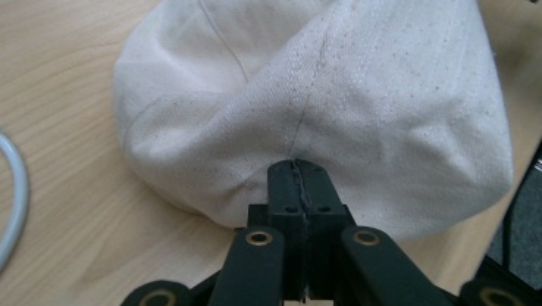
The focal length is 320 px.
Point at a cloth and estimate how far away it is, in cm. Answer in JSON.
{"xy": [341, 81], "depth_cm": 10.9}
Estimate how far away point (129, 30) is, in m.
0.23
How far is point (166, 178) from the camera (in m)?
0.12
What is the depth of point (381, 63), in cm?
11.0
